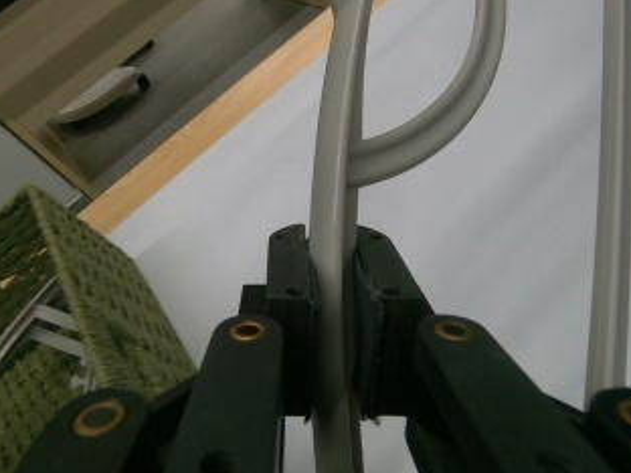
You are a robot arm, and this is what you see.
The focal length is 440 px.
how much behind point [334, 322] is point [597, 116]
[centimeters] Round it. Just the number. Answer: 25
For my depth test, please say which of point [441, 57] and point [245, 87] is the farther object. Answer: point [245, 87]
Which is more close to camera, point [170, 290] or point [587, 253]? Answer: point [587, 253]
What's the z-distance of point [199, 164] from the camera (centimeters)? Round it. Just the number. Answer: 45
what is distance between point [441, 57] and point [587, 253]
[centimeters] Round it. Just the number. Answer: 23
